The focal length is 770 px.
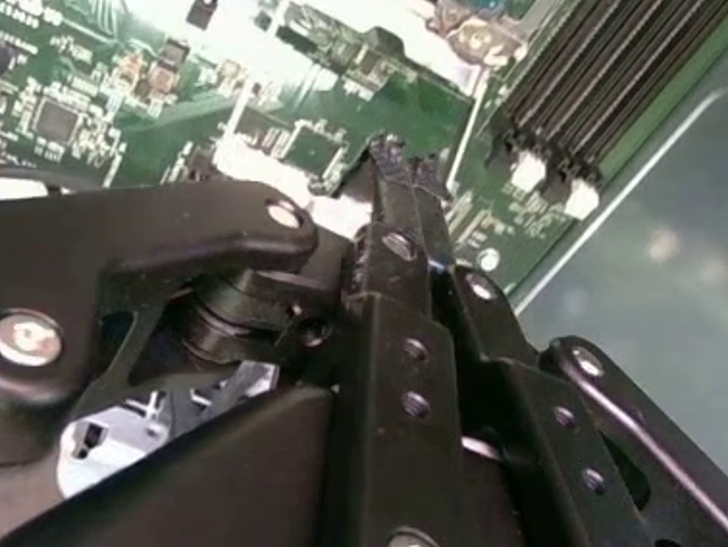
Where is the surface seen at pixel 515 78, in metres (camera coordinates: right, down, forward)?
(0.045, -0.058, 0.225)

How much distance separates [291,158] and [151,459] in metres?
0.180

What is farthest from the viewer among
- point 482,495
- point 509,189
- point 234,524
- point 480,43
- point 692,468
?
point 509,189

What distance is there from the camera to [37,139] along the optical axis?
0.233 meters

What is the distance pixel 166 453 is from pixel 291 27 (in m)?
0.167

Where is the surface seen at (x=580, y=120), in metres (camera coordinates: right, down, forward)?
(0.065, -0.046, 0.229)

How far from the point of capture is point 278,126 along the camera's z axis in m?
0.233

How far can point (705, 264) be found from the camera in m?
0.201

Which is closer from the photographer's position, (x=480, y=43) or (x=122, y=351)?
(x=122, y=351)

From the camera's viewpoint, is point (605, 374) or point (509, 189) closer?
point (605, 374)

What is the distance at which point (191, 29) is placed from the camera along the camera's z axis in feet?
0.700

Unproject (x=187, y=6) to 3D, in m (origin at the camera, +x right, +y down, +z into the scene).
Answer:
(-0.049, -0.075, 0.209)

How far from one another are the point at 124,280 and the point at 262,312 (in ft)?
0.089

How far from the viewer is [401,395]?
0.083 metres

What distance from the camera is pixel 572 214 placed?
0.843ft

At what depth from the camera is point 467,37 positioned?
0.212 meters

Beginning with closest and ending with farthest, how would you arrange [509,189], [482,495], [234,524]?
[234,524] → [482,495] → [509,189]

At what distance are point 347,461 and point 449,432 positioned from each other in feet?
0.048

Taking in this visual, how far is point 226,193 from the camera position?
11.1 centimetres

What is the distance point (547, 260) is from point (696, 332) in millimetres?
74

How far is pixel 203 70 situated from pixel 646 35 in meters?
0.127

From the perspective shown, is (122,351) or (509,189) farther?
(509,189)

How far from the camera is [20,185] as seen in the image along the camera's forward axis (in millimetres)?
256
